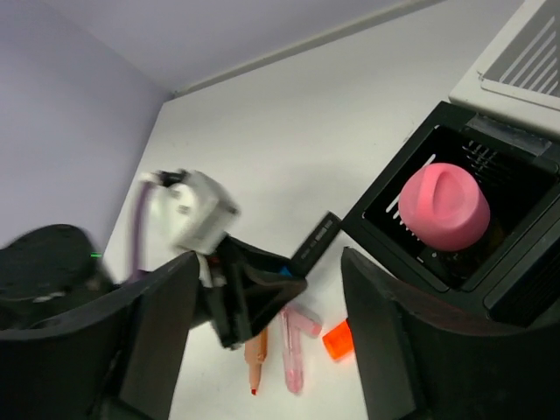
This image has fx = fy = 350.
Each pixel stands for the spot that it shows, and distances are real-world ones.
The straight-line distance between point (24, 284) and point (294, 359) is 264 mm.
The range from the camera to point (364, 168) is 400 mm.
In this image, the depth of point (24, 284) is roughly 183 mm.
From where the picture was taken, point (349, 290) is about 136 mm away.
